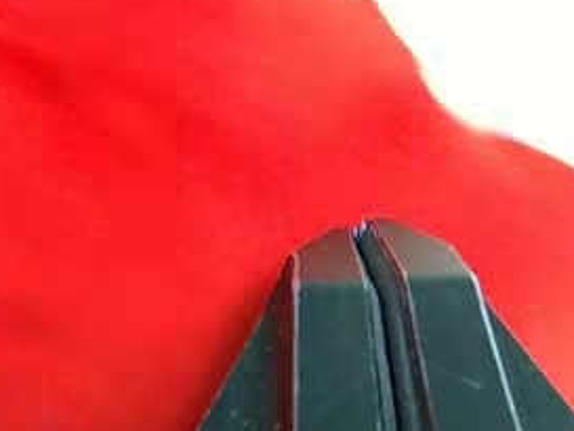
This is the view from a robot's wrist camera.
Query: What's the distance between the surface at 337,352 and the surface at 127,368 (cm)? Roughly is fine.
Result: 3
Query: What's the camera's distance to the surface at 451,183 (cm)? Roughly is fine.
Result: 11
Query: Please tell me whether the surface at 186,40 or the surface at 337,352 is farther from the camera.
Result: surface at 186,40
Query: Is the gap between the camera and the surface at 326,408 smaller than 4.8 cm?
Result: No.
